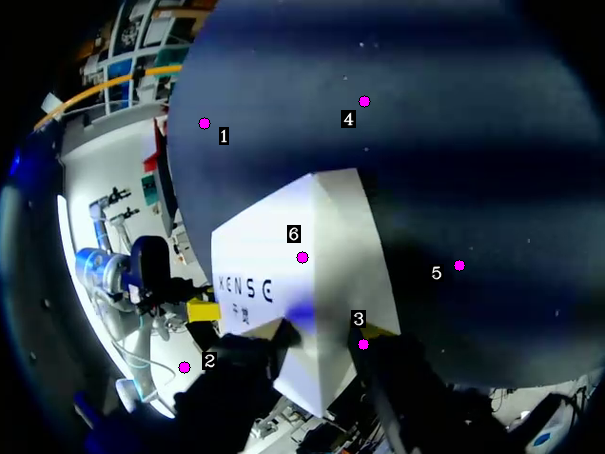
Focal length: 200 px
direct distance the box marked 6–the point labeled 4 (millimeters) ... 105
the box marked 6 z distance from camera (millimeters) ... 99
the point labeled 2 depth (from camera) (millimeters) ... 2208
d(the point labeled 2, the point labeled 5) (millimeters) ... 3697
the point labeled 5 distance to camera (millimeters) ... 92
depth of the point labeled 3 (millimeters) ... 75
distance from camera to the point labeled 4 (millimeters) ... 106
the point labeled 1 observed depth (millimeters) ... 290
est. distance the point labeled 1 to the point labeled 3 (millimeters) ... 381
